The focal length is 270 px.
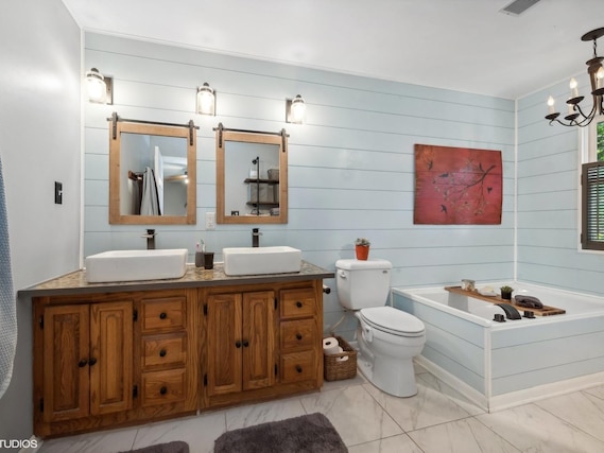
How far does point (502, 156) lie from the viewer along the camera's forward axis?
307cm

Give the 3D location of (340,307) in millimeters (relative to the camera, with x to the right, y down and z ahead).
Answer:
(337, 730, 2488)

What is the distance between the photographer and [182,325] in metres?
1.59

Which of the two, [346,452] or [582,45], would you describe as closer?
[346,452]

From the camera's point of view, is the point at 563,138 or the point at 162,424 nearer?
the point at 162,424

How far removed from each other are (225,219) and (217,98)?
97 cm

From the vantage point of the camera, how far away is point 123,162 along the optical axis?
1936mm

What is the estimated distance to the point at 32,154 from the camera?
1.34 metres

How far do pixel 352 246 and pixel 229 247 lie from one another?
1.11 metres

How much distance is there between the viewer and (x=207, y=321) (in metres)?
1.63

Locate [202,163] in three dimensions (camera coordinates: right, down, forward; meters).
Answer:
(-0.79, -0.49, 2.11)

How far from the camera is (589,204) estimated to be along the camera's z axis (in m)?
2.58

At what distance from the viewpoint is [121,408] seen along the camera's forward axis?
1.48 meters

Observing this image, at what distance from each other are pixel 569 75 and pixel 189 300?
3805 mm

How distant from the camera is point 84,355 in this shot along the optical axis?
1.43 m

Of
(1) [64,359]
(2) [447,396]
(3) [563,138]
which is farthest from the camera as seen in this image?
(3) [563,138]

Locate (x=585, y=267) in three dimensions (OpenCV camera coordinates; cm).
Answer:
(255, 37, 259)

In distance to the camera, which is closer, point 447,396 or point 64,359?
point 64,359

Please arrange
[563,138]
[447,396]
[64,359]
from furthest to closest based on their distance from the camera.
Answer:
[563,138], [447,396], [64,359]

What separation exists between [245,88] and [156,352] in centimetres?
202

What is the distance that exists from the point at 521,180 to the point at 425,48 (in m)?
1.90

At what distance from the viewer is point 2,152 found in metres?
1.12

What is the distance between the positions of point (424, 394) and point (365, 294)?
777mm
